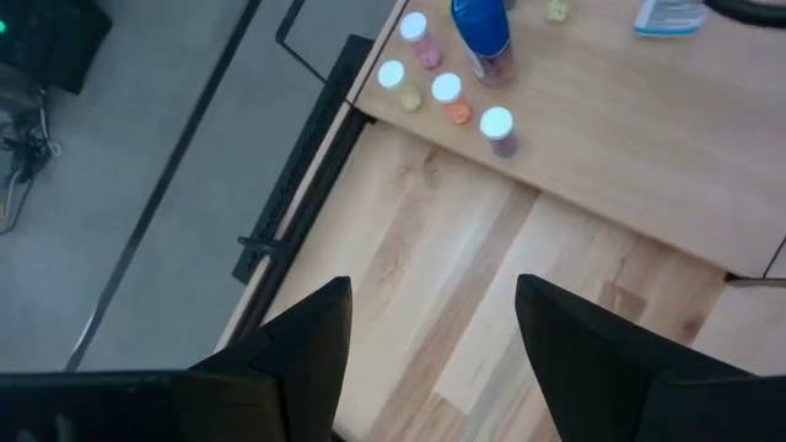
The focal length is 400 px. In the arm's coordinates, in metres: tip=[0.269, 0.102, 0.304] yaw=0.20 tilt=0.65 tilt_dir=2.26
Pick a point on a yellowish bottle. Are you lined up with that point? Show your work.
Yellowish bottle: at (391, 75)
Spot straight below the gripper: (516, 307)
Error right in the image ≈ -0.090 m
Error up in the image ≈ 0.211 m
Image right, in the arm's axes = (cos(yaw), sin(yaw)) = (cos(0.20), sin(0.20)) = (0.980, 0.199)
Image up, in the arm's axes = (-sin(yaw), cos(yaw)) = (-0.199, 0.980)
Move = error right × image right + error up × image up = -0.090 × (0.980, 0.199) + 0.211 × (-0.199, 0.980) = (-0.130, 0.189) m
Goal = tip + move = (0.269, 0.102) + (-0.130, 0.189) = (0.139, 0.291) m
Length of the move = √((-0.130)² + 0.189²) = 0.229 m
Lined up (within 0.02 m)? 0.229 ≥ 0.02, so no
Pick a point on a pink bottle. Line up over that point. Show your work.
Pink bottle: at (413, 28)
Spot straight below the gripper: (516, 307)
Error right in the image ≈ -0.067 m
Error up in the image ≈ 0.253 m
Image right, in the arm's axes = (cos(yaw), sin(yaw)) = (cos(0.20), sin(0.20)) = (0.980, 0.199)
Image up, in the arm's axes = (-sin(yaw), cos(yaw)) = (-0.199, 0.980)
Move = error right × image right + error up × image up = -0.067 × (0.980, 0.199) + 0.253 × (-0.199, 0.980) = (-0.116, 0.235) m
Goal = tip + move = (0.269, 0.102) + (-0.116, 0.235) = (0.153, 0.337) m
Length of the move = √((-0.116)² + 0.235²) = 0.262 m
Lined up before the move (within 0.02 m)? 0.262 ≥ 0.02, so no
